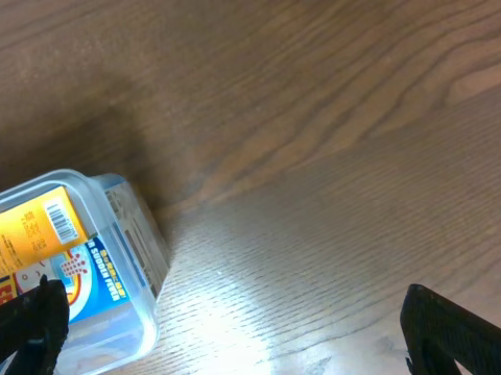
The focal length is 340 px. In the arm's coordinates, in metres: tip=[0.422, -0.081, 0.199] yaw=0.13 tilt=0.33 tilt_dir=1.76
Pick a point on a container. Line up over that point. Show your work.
Container: pixel (126, 239)
Where the gripper would land: (239, 201)
Offset right in the image ≈ -0.078 m
Offset up in the image ≈ -0.017 m
Image right, in the arm's axes = (cos(yaw), sin(yaw)) = (cos(0.13), sin(0.13)) = (0.992, 0.130)
Image up, in the arm's axes = (-sin(yaw), cos(yaw)) = (-0.130, 0.992)
Move = offset right × image right + offset up × image up = -0.078 × (0.992, 0.130) + (-0.017) × (-0.130, 0.992) = (-0.075, -0.027) m
Target = tip + move = (0.422, -0.081) + (-0.075, -0.027) = (0.347, -0.108) m
Length of the move = √((-0.075)² + (-0.027)²) = 0.080 m
Lined up before the move (within 0.02 m)? 0.080 ≥ 0.02, so no
